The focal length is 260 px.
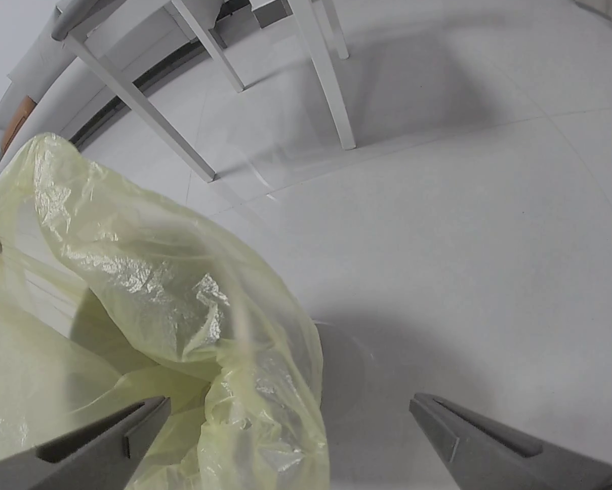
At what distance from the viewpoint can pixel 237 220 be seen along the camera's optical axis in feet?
1.67

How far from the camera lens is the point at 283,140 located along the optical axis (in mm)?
569

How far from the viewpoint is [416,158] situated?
428mm

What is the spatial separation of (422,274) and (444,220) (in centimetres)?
9.0

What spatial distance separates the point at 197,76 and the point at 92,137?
1.00 meters

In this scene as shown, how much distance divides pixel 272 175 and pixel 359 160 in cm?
17.7

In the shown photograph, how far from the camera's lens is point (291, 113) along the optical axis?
605 mm

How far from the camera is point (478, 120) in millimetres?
417

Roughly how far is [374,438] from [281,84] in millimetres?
825

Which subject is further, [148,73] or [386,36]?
[148,73]

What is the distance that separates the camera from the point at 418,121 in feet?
1.52

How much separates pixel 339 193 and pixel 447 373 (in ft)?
1.04

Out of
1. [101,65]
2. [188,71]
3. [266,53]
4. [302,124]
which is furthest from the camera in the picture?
[188,71]

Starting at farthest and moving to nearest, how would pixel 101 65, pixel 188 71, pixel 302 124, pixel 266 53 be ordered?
pixel 188 71 > pixel 266 53 > pixel 302 124 > pixel 101 65

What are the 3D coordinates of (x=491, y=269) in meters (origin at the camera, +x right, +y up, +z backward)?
(0.249, -0.028, -0.312)

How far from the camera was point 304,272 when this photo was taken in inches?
16.03

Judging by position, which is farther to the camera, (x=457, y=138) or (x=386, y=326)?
(x=457, y=138)

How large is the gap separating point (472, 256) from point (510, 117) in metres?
0.30

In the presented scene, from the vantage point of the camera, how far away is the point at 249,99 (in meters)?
0.72

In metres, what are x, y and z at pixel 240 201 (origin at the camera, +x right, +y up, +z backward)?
(-0.133, 0.091, -0.531)

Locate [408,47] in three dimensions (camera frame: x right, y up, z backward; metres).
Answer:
(0.274, 0.517, -0.584)

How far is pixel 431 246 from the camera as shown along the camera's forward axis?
0.36 m

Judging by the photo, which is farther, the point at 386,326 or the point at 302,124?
the point at 302,124
